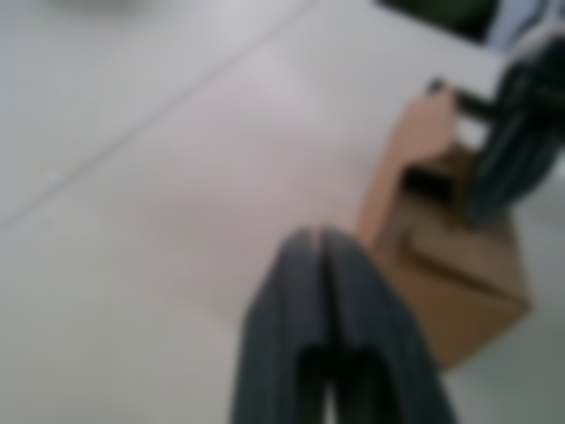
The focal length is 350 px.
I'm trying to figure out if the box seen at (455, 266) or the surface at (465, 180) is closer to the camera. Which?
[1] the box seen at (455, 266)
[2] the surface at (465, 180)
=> 1
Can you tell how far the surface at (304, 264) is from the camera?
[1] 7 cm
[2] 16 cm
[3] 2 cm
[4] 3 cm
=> 1
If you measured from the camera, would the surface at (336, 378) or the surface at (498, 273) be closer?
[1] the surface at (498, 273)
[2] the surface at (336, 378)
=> 2
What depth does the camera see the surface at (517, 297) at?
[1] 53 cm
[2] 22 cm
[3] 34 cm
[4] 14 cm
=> 4
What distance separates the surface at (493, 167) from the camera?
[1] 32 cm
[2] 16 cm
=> 2
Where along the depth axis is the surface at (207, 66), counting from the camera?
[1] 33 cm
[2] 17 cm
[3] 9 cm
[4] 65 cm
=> 1
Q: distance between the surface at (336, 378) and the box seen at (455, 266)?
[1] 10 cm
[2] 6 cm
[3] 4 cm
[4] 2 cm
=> 1
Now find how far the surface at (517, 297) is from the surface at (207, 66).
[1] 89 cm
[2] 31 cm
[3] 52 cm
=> 2
